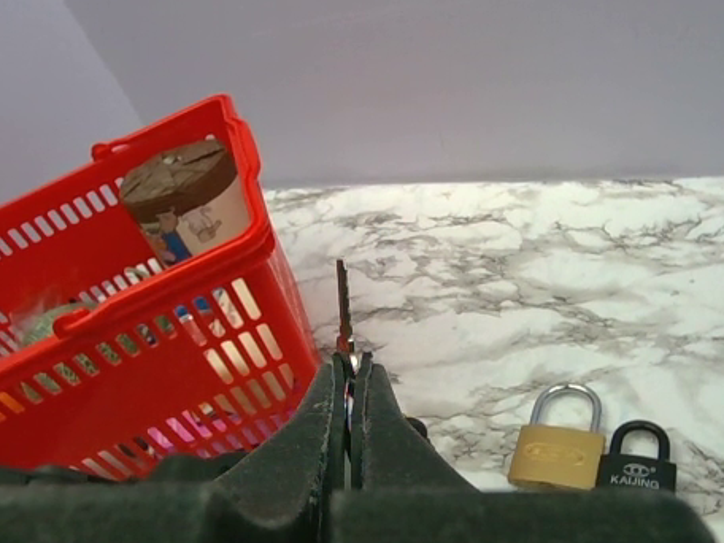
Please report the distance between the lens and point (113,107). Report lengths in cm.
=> Roughly 99.7 centimeters from the viewpoint.
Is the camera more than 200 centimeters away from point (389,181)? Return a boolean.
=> False
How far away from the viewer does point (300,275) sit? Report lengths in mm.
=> Approximately 801 millimeters.
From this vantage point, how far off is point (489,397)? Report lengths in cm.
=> 55.4 centimeters or so.
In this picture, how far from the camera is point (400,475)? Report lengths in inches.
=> 3.2 inches.
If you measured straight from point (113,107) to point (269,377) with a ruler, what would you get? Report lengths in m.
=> approx 0.667 meters
